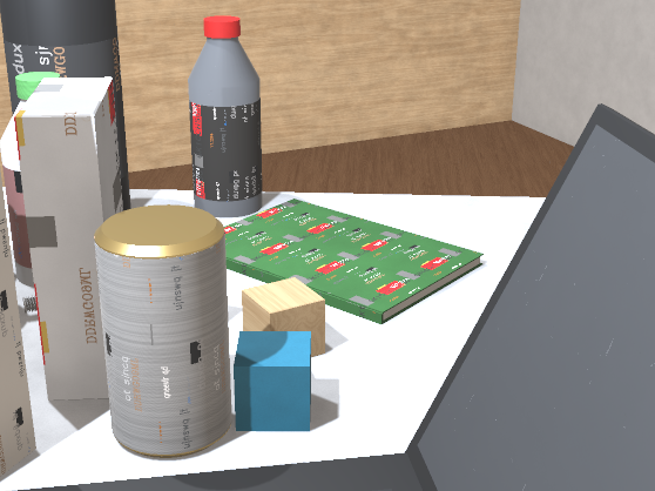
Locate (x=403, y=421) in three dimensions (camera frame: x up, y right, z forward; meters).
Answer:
(-0.099, 0.043, 0.569)

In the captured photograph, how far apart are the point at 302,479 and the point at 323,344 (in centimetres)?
15.0

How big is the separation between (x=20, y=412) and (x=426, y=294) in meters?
0.307

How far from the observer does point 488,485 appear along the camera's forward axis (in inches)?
17.17

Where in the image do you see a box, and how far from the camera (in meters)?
[67,222], 0.546 meters

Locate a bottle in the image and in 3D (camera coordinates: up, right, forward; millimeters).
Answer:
[225,123], at (100, -84, 831)

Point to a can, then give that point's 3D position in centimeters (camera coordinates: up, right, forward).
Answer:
(164,328), at (-4.1, -8.1, 50.1)

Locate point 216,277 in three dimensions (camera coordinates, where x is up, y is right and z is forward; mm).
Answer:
(-16, -56, 511)

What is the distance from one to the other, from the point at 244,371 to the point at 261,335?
37mm

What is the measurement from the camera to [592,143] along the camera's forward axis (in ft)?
1.499

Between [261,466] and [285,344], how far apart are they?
0.081 m

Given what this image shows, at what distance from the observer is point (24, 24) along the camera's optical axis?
2.488ft

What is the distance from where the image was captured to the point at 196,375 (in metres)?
0.518

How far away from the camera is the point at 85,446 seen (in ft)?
1.786

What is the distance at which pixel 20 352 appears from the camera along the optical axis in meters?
0.517

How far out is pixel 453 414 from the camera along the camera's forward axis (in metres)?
0.487

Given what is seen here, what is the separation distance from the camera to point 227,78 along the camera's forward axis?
0.820 m

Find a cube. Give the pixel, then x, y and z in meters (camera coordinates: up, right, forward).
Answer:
(285, 310), at (-0.040, -0.025, 0.614)
